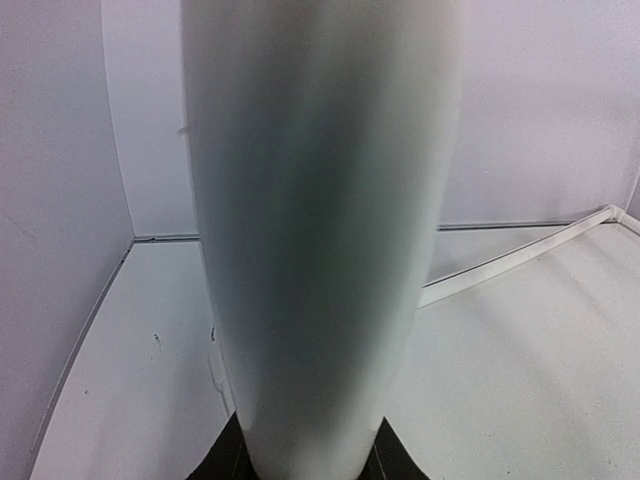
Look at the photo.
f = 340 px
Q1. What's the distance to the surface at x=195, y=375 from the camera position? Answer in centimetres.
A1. 29.1 centimetres

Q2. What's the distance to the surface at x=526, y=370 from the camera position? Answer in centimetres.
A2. 28.7 centimetres

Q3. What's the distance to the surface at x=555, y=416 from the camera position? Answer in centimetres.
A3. 23.4 centimetres

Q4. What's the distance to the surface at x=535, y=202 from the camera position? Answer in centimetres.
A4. 58.5 centimetres

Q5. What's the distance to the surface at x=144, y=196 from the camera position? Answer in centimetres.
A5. 49.7 centimetres

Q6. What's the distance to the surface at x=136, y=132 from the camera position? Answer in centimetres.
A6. 44.5 centimetres

